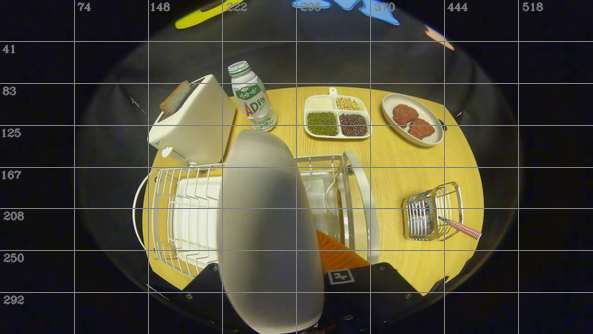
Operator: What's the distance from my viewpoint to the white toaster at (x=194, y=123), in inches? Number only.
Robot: 8.2
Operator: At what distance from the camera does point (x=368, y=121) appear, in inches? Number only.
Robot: 12.6
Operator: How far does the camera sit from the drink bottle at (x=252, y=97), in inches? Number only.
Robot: 9.3
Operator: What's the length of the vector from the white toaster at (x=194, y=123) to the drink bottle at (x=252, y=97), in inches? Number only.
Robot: 4.7
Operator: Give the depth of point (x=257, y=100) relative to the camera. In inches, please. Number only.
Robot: 9.8
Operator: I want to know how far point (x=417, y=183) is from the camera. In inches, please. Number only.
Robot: 10.1
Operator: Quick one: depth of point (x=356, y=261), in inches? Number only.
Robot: 3.2
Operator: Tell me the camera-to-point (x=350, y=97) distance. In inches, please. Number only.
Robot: 14.2
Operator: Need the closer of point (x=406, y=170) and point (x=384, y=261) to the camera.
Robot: point (x=384, y=261)
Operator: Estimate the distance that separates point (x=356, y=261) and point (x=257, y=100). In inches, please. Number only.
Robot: 12.1
